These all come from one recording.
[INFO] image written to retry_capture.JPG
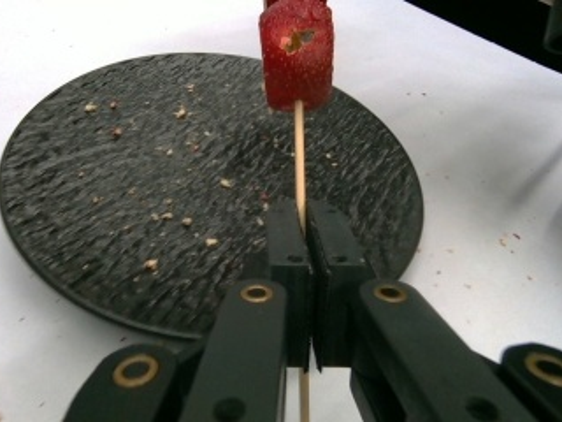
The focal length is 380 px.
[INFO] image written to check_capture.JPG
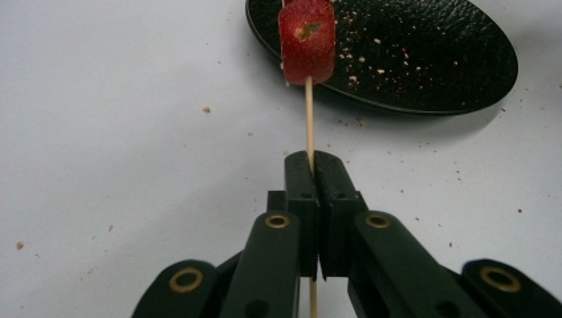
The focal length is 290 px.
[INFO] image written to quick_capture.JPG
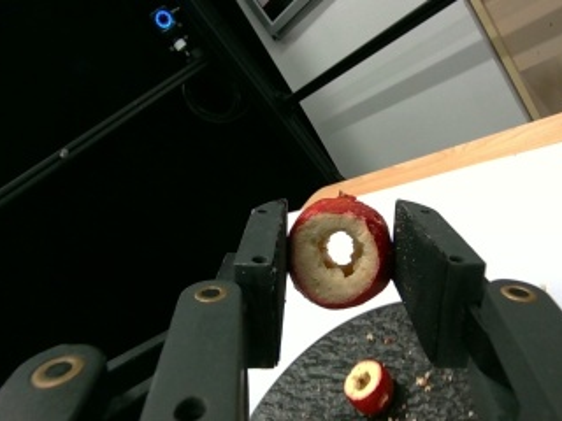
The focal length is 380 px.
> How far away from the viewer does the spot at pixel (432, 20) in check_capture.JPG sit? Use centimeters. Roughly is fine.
25
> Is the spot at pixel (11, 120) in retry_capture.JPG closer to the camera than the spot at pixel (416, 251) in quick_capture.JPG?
No.
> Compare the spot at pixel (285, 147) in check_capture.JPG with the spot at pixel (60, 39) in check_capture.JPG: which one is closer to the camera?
spot at pixel (285, 147) in check_capture.JPG
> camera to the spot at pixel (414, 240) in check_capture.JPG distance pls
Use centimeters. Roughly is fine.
6
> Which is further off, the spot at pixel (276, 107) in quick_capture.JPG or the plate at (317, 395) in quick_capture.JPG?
spot at pixel (276, 107) in quick_capture.JPG
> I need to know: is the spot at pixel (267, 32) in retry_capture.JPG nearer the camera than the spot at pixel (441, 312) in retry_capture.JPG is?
Yes.
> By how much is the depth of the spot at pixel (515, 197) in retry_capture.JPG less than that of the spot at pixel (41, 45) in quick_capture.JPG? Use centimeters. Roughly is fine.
98
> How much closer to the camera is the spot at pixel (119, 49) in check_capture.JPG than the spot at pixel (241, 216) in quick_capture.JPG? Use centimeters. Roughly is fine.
136
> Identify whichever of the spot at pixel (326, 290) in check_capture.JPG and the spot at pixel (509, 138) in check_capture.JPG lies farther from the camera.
spot at pixel (509, 138) in check_capture.JPG
